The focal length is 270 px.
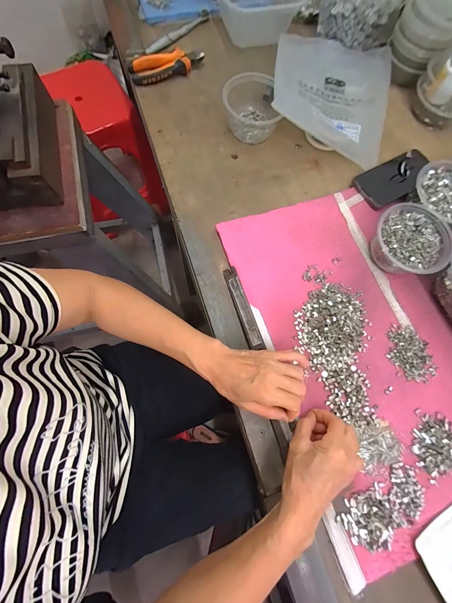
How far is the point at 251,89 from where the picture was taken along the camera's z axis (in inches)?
19.45

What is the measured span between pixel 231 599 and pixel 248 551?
4.0 cm

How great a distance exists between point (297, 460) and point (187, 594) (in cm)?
17.8

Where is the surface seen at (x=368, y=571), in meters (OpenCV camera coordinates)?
(0.176, 0.333, 0.331)

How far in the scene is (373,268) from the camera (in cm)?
44.4

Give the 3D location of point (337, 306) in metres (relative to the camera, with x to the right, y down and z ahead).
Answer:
(0.168, 0.007, 0.404)

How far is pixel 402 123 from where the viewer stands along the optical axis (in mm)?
557

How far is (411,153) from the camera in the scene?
1.662 feet

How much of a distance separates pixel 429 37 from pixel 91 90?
0.878 meters

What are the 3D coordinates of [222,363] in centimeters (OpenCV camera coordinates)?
(-0.4, 8.1, 34.6)

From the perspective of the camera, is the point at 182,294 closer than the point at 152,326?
No

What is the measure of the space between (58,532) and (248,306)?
0.317 meters

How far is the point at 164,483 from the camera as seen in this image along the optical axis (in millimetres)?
451

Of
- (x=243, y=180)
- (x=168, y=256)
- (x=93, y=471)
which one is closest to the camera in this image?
(x=93, y=471)

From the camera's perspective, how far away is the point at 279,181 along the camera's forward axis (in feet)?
1.622

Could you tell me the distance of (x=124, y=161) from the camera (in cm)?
124.3

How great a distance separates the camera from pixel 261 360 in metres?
0.347

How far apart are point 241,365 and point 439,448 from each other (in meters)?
0.295

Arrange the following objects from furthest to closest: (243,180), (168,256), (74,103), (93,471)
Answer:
1. (168,256)
2. (74,103)
3. (243,180)
4. (93,471)

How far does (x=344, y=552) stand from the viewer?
335mm

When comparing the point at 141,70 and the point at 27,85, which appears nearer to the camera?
the point at 27,85

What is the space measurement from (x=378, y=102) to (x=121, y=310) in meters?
0.596

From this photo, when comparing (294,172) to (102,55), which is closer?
(294,172)
